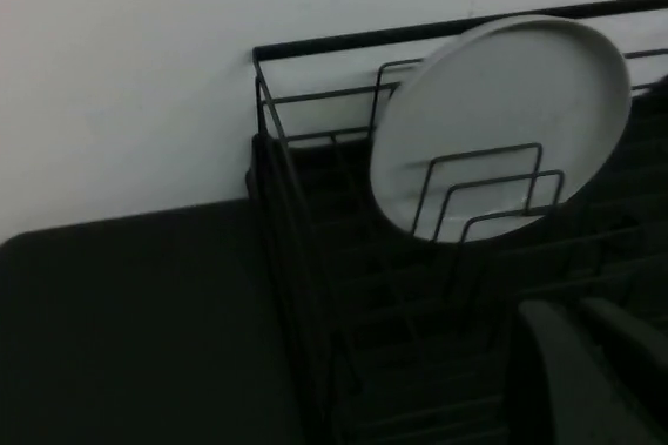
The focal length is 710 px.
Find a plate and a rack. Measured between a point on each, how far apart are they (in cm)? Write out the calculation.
Plate: at (535, 83), depth ≈ 52.9 cm
Rack: at (395, 318), depth ≈ 53.5 cm
Gap in the image plane ≈ 20.4 cm
Depth gap = 53.5 - 52.9 = 0.6 cm
Distance = sqrt(gap in the image plane^2 + depth gap^2) = sqrt(20.4^2 + 0.6^2) = 20.4 cm
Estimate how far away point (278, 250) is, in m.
0.581
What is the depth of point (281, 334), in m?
0.552
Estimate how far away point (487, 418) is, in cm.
46.6
